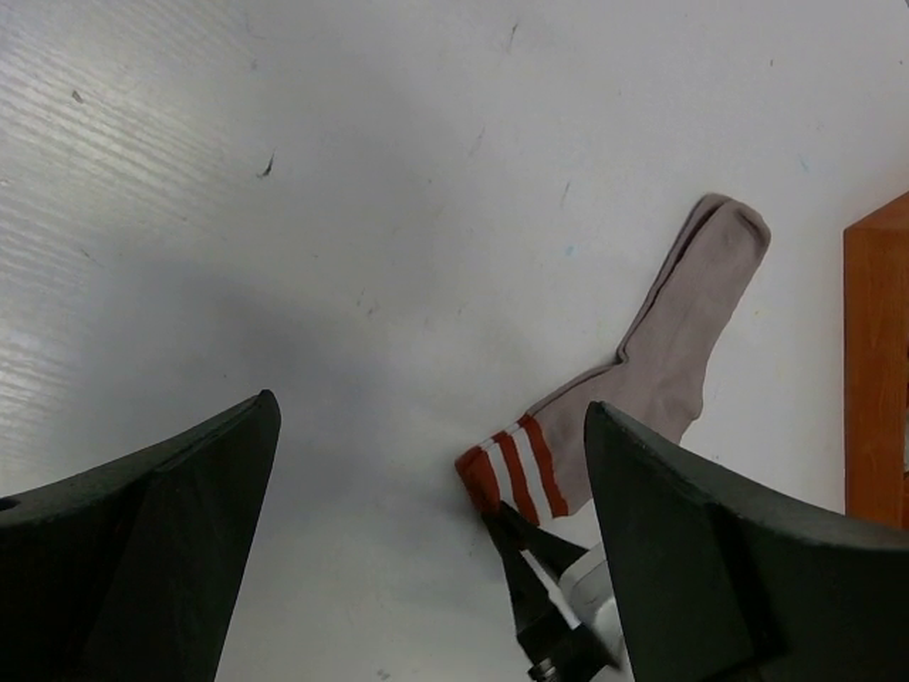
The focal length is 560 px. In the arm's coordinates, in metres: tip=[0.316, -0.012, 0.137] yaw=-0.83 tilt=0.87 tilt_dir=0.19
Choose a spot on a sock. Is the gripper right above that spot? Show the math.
Sock: pixel (529, 468)
Spot straight below the gripper: (296, 341)
Offset right in the picture ≈ 0.141 m
Offset up in the picture ≈ -0.089 m
Picture right, in the arm's axes = (cos(yaw), sin(yaw)) = (cos(-0.83), sin(-0.83)) = (0.675, -0.738)
Picture up, in the arm's axes = (-sin(yaw), cos(yaw)) = (0.738, 0.675)
Move = offset right * picture right + offset up * picture up = 0.141 * (0.675, -0.738) + (-0.089) * (0.738, 0.675) = (0.029, -0.164) m
New position = tip + move = (0.316, -0.012) + (0.029, -0.164) = (0.345, -0.176) m
Distance to move = sqrt(0.029^2 + (-0.164)^2) = 0.167 m
Lined up (within 0.02 m)? 0.167 >= 0.02, so no
